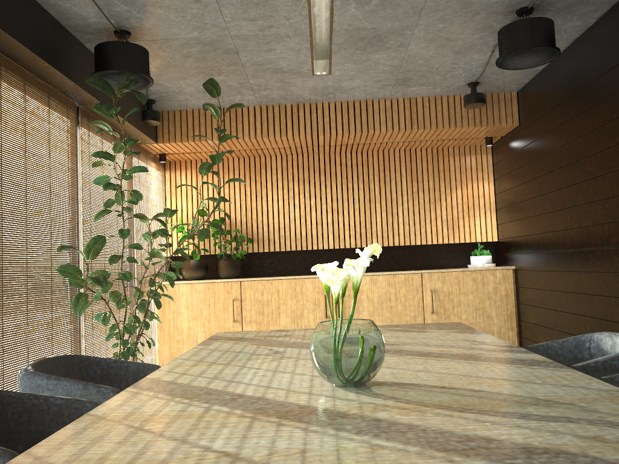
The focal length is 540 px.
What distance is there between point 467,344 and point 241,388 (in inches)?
55.6

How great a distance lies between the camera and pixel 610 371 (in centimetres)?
260

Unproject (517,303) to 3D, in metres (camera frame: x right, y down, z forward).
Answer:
(2.78, 0.96, 7.19)

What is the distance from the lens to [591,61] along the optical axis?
497 cm

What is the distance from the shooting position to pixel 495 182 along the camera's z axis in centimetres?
782

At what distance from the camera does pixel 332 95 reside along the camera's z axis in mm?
6654

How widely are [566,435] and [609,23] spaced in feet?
14.6

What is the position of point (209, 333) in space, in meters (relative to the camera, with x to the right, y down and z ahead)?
(-1.36, 1.38, 7.27)

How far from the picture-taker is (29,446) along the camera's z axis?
234 centimetres

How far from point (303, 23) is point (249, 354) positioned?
120 inches

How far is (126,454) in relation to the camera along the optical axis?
1.38 m

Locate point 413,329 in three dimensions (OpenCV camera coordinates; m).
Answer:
(0.71, 0.67, 3.67)

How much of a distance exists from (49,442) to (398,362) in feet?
4.90

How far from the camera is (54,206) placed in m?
4.68

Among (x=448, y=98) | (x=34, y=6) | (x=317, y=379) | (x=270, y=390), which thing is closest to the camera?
(x=270, y=390)

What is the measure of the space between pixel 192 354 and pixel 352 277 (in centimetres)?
136

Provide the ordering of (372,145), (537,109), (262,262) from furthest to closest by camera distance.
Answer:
1. (262,262)
2. (372,145)
3. (537,109)

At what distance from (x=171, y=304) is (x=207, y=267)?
72 cm

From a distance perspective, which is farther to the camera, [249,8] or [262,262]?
[262,262]

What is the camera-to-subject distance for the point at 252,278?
7284mm

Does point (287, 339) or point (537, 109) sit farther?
point (537, 109)

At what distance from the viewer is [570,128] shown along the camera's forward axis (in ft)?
17.9

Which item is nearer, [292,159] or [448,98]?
[448,98]
